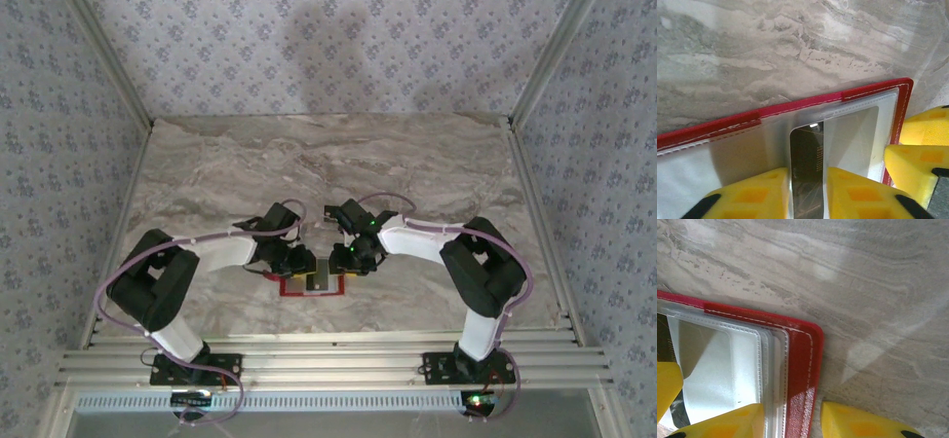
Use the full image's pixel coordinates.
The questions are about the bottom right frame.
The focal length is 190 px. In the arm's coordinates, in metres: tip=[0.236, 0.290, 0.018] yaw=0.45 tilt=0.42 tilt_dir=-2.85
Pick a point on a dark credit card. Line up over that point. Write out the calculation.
Dark credit card: at (658, 334)
Where the gripper would land: (793, 411)
Offset right in the picture ~ -0.077 m
Offset up in the picture ~ 0.032 m
Picture right, in the arm's axes = (cos(yaw), sin(yaw)) = (cos(0.45), sin(0.45)) = (0.900, 0.435)
Picture up, in the arm's axes = (-sin(yaw), cos(yaw)) = (-0.435, 0.900)
Move = offset right * picture right + offset up * picture up = -0.077 * (0.900, 0.435) + 0.032 * (-0.435, 0.900) = (-0.083, -0.005) m
Target = tip + move = (0.236, 0.290) + (-0.083, -0.005) = (0.153, 0.285) m
Length of the move = sqrt((-0.083)**2 + (-0.005)**2) = 0.083 m
Lined up already (within 0.02 m)? 0.083 >= 0.02, so no
